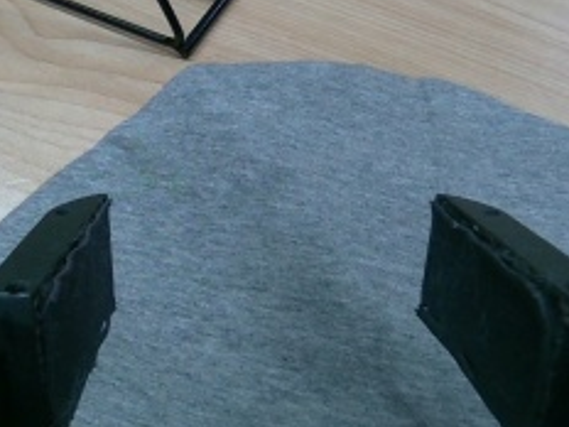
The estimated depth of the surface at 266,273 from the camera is 146 mm.
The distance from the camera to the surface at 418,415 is 135 mm.
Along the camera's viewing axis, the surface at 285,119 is 162 mm out.
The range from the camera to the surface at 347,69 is 176 mm.
